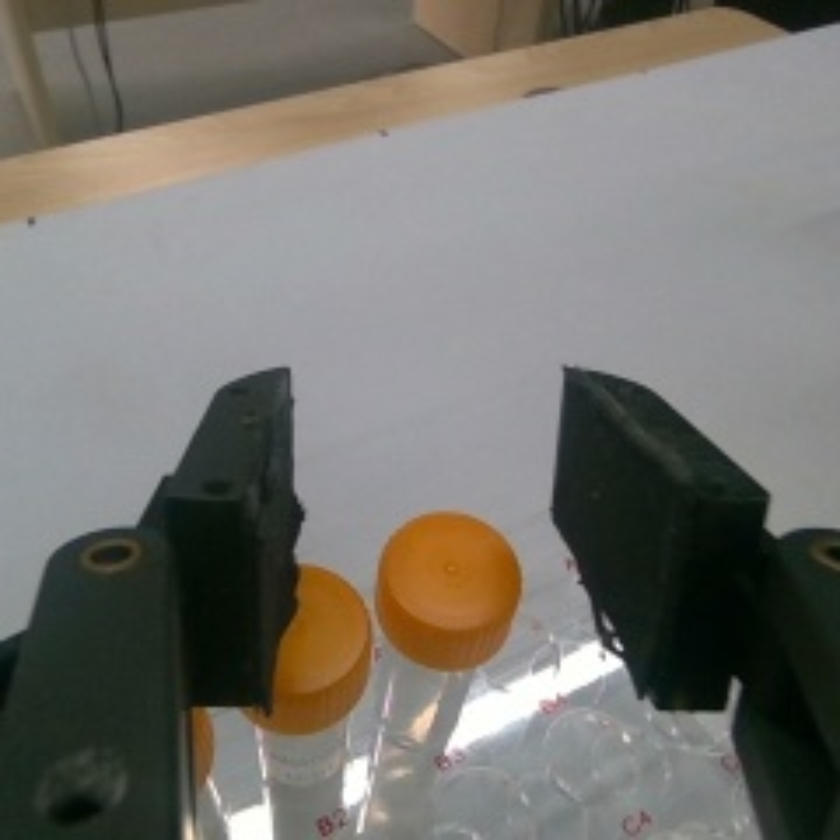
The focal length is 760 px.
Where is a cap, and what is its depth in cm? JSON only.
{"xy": [449, 568], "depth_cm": 11.0}
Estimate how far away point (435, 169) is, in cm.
41.4
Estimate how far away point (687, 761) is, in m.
0.206
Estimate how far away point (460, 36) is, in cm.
209.4
